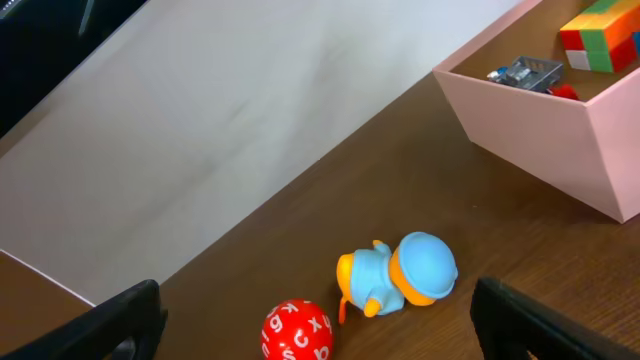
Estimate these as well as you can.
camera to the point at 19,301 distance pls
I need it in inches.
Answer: Roughly 23.5 inches.
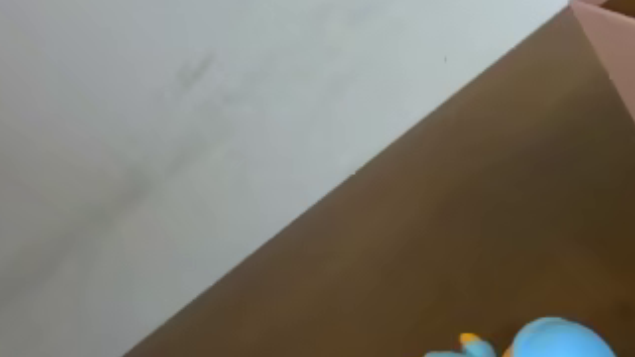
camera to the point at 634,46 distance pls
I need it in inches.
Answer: Roughly 11.7 inches.
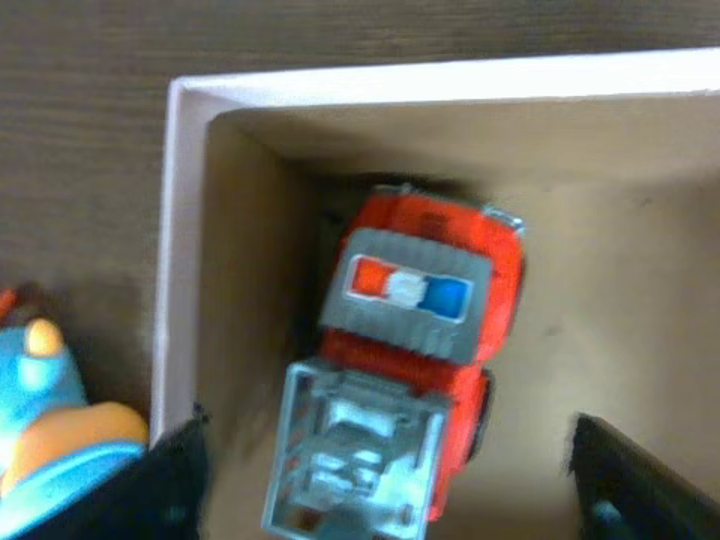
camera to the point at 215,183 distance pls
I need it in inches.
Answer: Roughly 4.6 inches.
